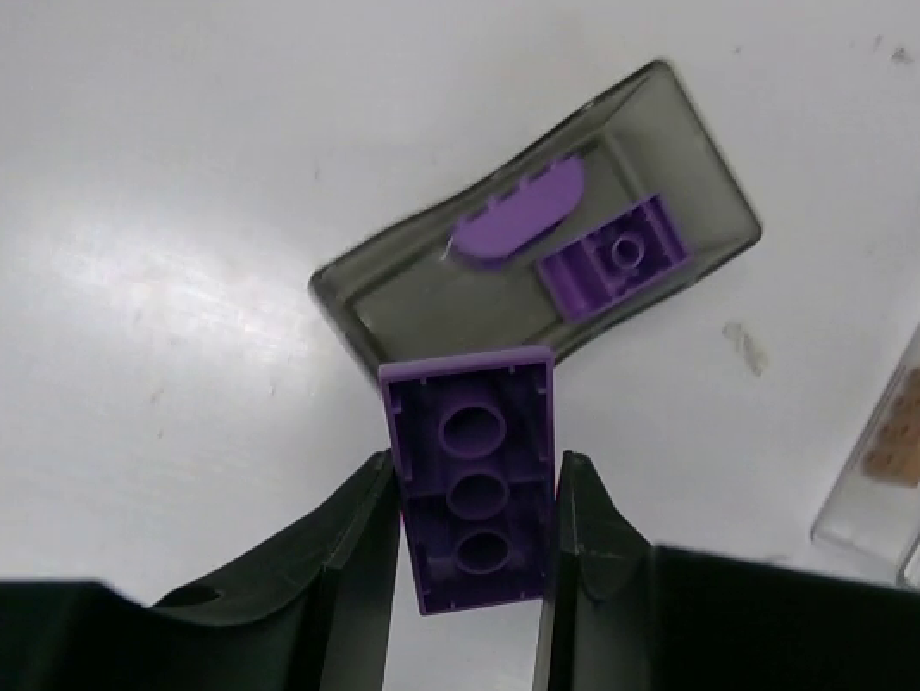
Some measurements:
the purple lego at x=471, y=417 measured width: 3 centimeters
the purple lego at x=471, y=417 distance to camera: 14 centimeters
